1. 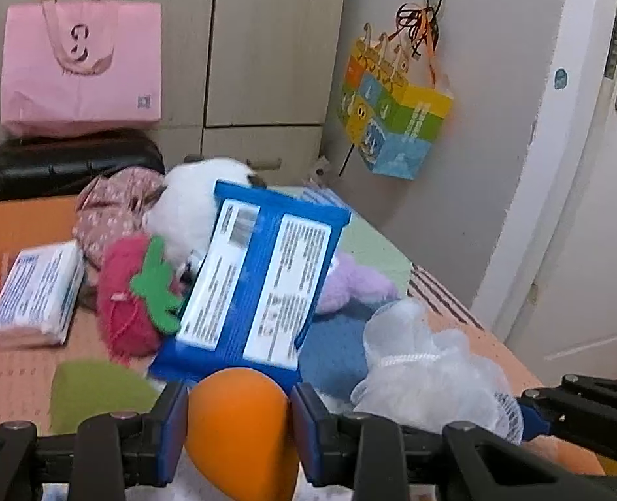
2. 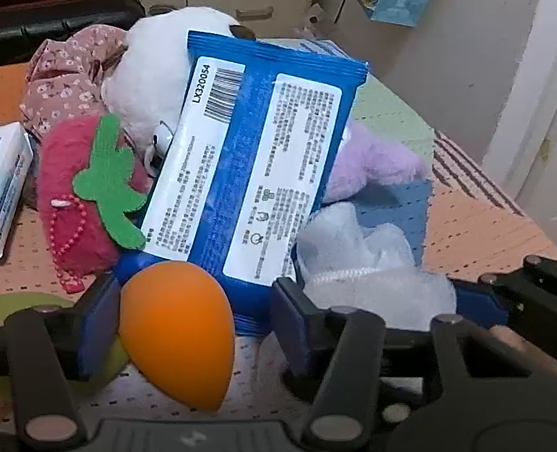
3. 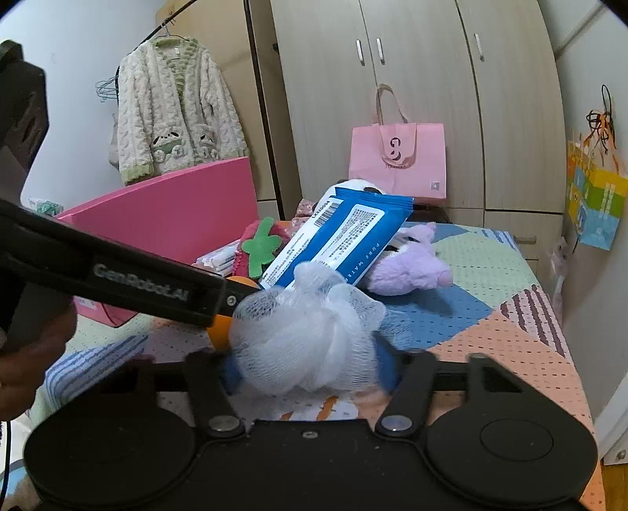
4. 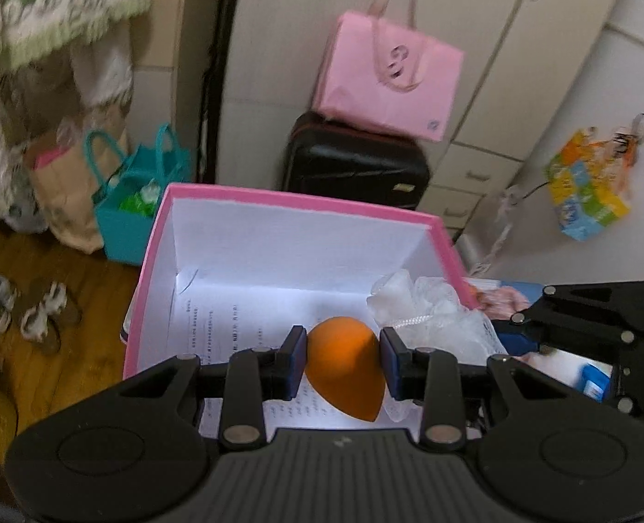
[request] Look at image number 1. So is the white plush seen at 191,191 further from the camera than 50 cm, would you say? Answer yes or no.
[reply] No.
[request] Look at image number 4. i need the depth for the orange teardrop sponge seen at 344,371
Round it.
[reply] About 14 cm.
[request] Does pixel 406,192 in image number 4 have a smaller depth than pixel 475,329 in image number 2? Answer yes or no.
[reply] No.
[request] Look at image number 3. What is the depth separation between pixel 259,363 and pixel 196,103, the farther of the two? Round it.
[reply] About 87 cm.
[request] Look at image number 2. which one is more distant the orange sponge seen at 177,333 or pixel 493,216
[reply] Pixel 493,216.
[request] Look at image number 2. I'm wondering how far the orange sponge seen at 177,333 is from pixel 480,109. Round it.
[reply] About 76 cm.
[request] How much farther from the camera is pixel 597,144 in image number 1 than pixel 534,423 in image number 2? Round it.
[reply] 68 cm.
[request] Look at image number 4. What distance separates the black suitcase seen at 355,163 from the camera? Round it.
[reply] About 76 cm.
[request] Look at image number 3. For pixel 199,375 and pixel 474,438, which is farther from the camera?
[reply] Pixel 199,375.
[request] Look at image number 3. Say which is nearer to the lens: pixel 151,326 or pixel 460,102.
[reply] Pixel 151,326.
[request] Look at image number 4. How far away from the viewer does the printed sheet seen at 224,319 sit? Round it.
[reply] About 27 cm.
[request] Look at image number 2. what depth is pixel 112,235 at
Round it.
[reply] About 18 cm.
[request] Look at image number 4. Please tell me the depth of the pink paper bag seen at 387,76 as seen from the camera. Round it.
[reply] About 69 cm.
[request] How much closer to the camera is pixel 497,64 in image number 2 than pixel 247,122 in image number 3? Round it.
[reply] 48 cm.
